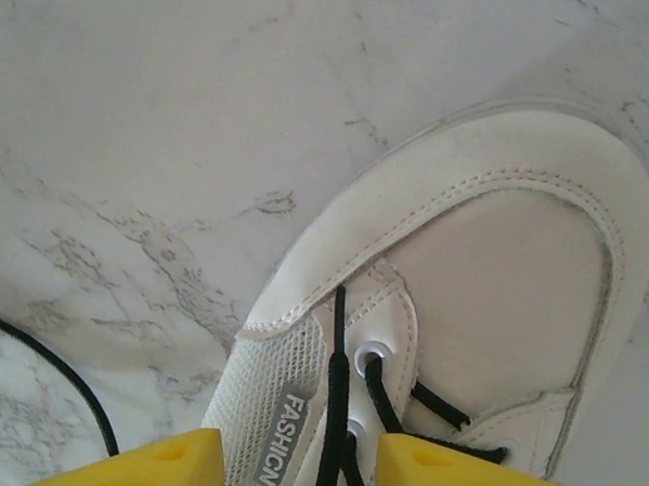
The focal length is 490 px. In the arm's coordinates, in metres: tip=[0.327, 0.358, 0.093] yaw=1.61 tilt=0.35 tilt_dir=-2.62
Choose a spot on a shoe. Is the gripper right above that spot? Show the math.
Shoe: at (455, 305)
Spot straight below the gripper: (316, 413)
Offset right in the image ≈ 0.031 m
Offset up in the image ≈ 0.025 m
Image right, in the arm's axes = (cos(yaw), sin(yaw)) = (cos(1.61), sin(1.61)) = (-0.039, 0.999)
Image up, in the arm's axes = (-sin(yaw), cos(yaw)) = (-0.999, -0.039)
Move = offset right × image right + offset up × image up = 0.031 × (-0.039, 0.999) + 0.025 × (-0.999, -0.039) = (-0.026, 0.030) m
New position = tip + move = (0.327, 0.358) + (-0.026, 0.030) = (0.301, 0.388) m
Distance to move = √((-0.026)² + 0.030²) = 0.040 m
Lined up (within 0.02 m)? 0.040 ≥ 0.02, so no
